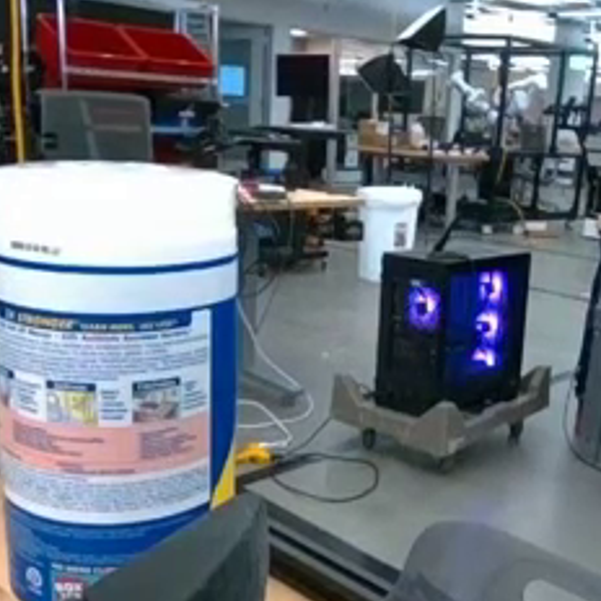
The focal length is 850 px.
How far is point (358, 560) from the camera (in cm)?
44.5
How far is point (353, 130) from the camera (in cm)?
493.5
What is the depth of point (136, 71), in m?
3.696
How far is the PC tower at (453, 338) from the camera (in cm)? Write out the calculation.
Actual size ≈ 39.2 cm
Edges: (453, 255), (453, 400)
Size in the image = 400 − 255 = 145 px
Depth = focal length × actual size / size in the image = 850 × 39.2 / 145 = 229.8 cm
